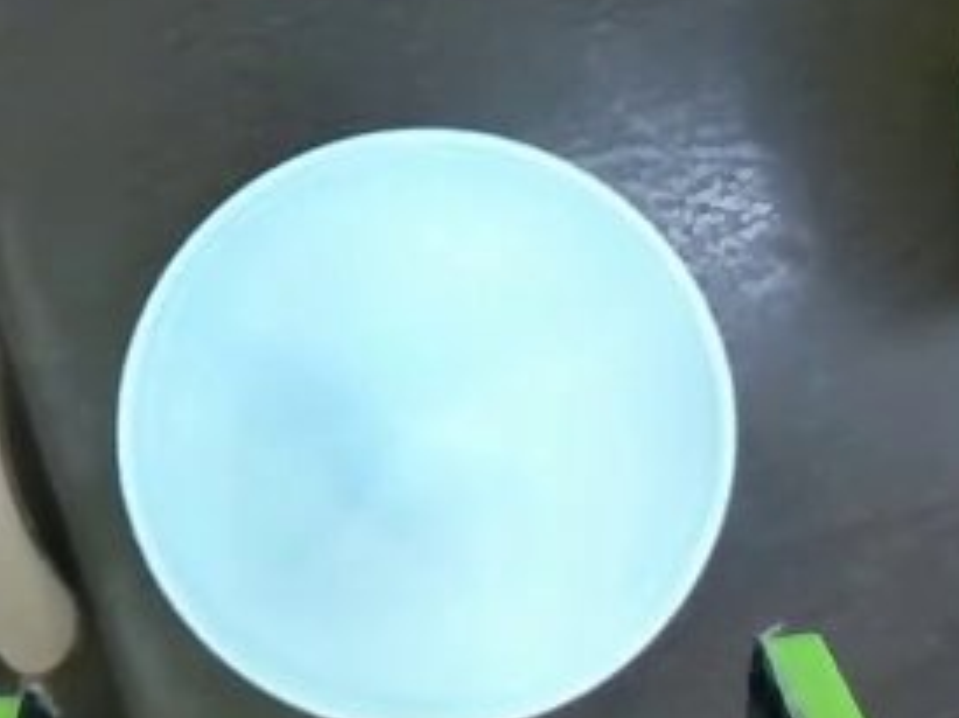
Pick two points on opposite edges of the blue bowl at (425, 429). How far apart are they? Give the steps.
Physical size ≈ 12.0 cm
Edges: (117, 434), (736, 434)
Size in the image = 736 − 117 = 619 px
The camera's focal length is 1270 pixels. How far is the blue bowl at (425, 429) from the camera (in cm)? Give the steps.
Depth = focal length × physical size / size in the image = 1270 × 12.0 / 619 = 24.6 cm
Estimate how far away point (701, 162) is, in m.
0.282
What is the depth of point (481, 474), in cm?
24.9
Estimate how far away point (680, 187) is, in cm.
28.1
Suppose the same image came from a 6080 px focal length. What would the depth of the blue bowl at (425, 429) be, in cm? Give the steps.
Depth = focal length × physical size / size in the image = 6080 × 12.0 / 619 = 117.9 cm
